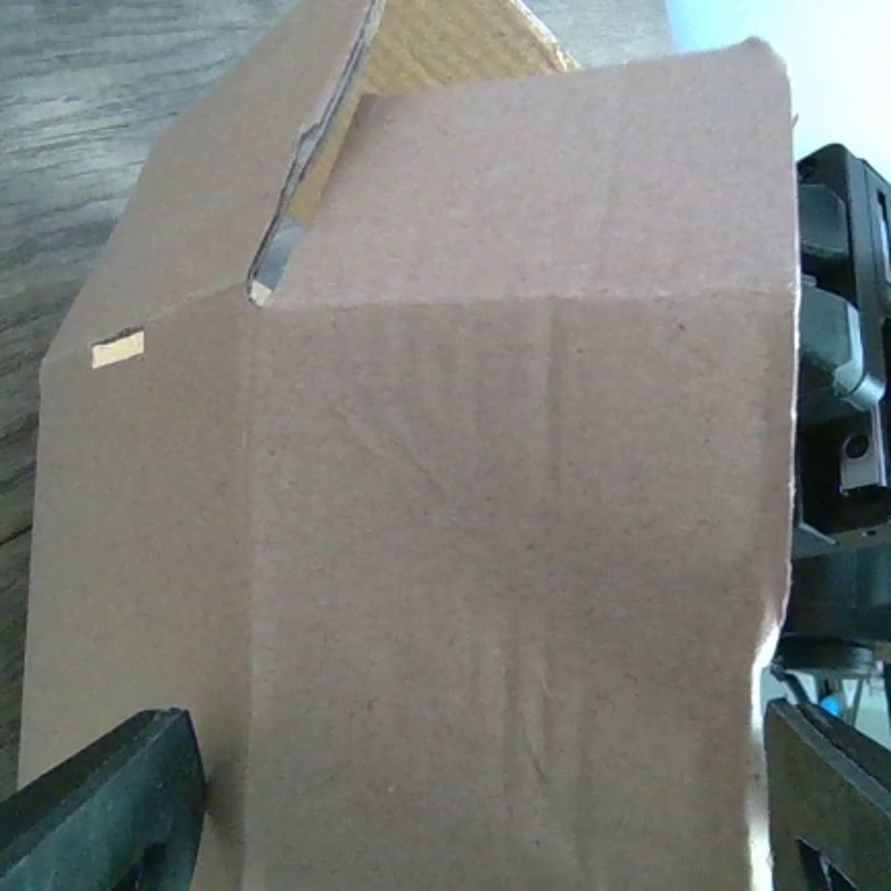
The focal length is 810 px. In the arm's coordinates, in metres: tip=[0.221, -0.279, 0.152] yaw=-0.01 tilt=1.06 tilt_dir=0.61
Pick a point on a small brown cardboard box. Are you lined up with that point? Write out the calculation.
Small brown cardboard box: at (432, 514)
Spot straight below the gripper: (479, 753)
Offset right in the image: about -0.016 m
Offset up in the image: about 0.028 m
Image right, in the arm's axes = (cos(yaw), sin(yaw)) = (cos(-0.01), sin(-0.01)) = (1.000, -0.010)
Image up, in the arm's axes = (-sin(yaw), cos(yaw)) = (0.010, 1.000)
Move = offset right * image right + offset up * image up = -0.016 * (1.000, -0.010) + 0.028 * (0.010, 1.000) = (-0.016, 0.028) m
Goal = tip + move = (0.221, -0.279) + (-0.016, 0.028) = (0.205, -0.251) m
Distance to move = sqrt((-0.016)^2 + 0.028^2) = 0.032 m
Lined up (within 0.02 m)? 0.032 >= 0.02, so no
